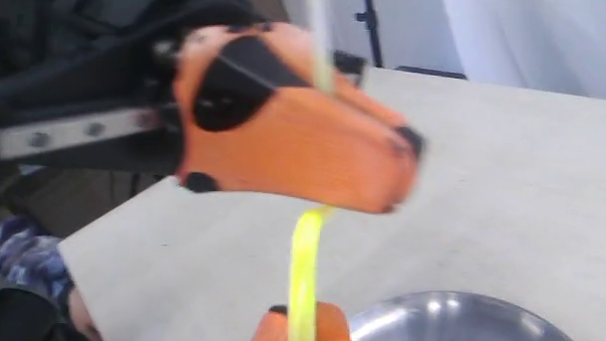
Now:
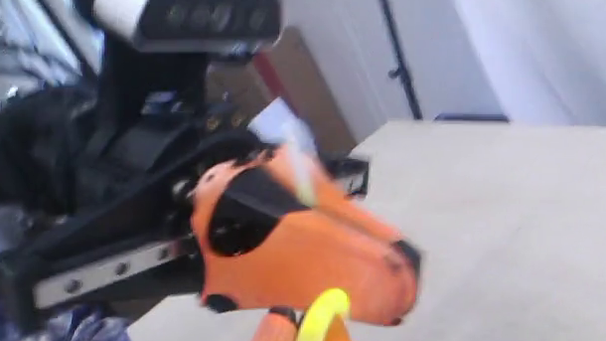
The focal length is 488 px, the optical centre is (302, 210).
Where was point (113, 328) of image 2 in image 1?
[45, 248]
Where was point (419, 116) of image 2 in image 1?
[380, 64]
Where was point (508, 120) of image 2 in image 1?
[466, 78]
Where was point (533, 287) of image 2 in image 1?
[468, 233]
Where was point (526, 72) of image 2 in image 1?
[489, 30]
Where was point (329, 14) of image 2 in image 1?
out of view
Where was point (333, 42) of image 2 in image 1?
out of view
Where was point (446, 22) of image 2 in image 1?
out of view
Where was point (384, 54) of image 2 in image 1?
out of view
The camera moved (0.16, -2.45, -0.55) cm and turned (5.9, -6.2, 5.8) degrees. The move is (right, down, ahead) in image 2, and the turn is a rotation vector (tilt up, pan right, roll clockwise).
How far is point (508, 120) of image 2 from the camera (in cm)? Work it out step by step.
Match in image 1: (466, 78)
Lens distortion: small
With the camera's turn undone = (466, 78) rotated by (-5.9, 6.2, -5.8) degrees = (510, 108)
Parallax in y = 108 - 120 = -12 px
Pixels from centre = 108 - 210 = -102 px
Depth = (focal length * move down - pixels from centre * move ahead) / parallax = (488 * (-2.45) - (-102) * (-0.55)) / (-12) = (-1195.6 - 56.1) / (-12) = -1251.7 / (-12) = 104.3 cm
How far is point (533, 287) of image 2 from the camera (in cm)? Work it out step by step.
Match in image 1: (468, 233)
Lens distortion: small
With the camera's turn undone = (468, 233) rotated by (-5.9, 6.2, -5.8) degrees = (535, 265)
Parallax in y = 265 - 287 = -22 px
Pixels from centre = 265 - 210 = 55 px
Depth = (focal length * move down - pixels from centre * move ahead) / parallax = (488 * (-2.45) - 55 * (-0.55)) / (-22) = (-1195.6 - (-30.25)) / (-22) = -1165.35 / (-22) = 53.0 cm
